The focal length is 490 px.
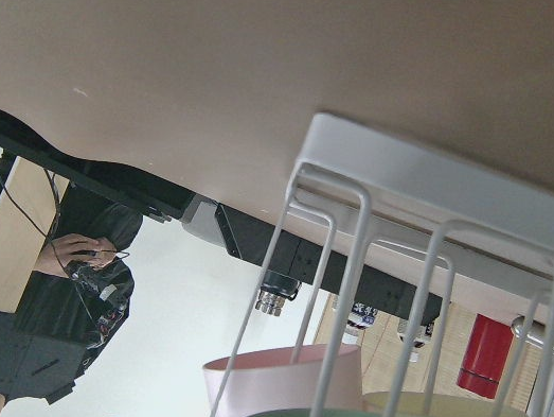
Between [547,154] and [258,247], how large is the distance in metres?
0.430

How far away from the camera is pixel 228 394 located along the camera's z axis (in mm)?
208

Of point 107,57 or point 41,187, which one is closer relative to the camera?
point 107,57

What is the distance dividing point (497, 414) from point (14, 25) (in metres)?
0.253

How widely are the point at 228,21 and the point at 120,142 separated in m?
0.240

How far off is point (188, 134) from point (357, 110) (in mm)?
117

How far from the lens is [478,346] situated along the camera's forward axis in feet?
2.649

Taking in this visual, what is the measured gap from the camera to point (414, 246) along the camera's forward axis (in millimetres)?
251

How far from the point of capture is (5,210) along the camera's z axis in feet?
3.027

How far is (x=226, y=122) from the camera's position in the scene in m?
0.182

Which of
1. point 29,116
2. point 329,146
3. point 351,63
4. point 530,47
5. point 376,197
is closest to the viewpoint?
point 530,47

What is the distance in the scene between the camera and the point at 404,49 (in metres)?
0.088

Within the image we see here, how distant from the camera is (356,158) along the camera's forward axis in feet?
0.429

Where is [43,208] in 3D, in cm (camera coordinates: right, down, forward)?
(-44.7, 0.0, 95.8)

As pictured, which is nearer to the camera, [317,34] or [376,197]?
[317,34]

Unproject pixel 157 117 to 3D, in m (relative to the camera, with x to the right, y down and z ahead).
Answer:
(-0.051, -0.039, 0.213)

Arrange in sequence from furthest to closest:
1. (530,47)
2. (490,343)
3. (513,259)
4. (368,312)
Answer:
(490,343), (368,312), (513,259), (530,47)

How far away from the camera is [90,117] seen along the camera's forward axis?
0.885ft

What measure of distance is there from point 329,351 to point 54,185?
929mm

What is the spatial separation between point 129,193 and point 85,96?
0.286 metres

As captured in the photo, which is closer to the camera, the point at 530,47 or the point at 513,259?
the point at 530,47

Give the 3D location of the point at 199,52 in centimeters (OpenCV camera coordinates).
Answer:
(-1.9, -3.9, 12.5)

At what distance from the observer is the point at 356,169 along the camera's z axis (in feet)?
0.428
